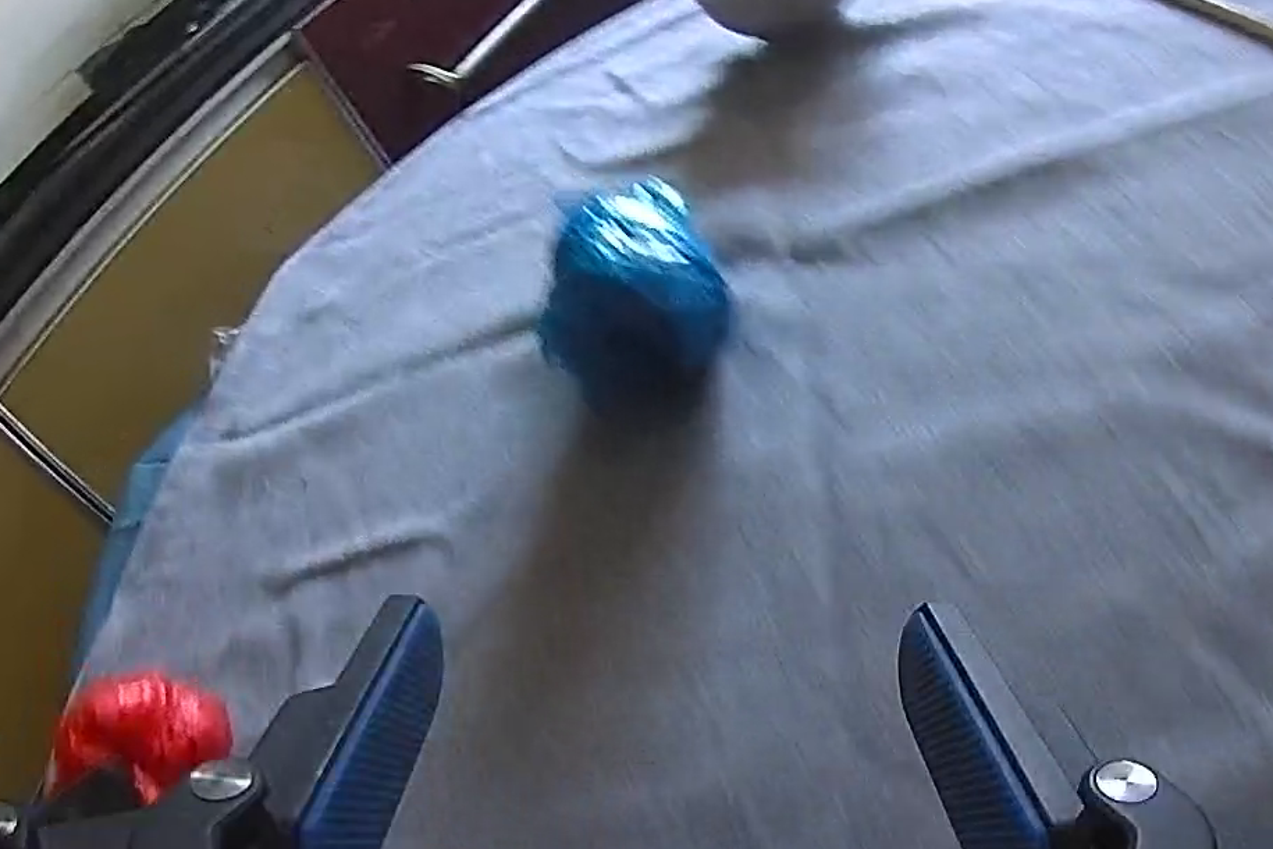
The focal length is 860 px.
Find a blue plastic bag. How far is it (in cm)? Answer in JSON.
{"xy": [635, 322], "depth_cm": 28.0}
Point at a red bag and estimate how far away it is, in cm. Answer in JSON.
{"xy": [148, 724], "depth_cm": 20.3}
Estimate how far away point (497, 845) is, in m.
0.215
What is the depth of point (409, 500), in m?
0.341
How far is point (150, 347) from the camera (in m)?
0.581
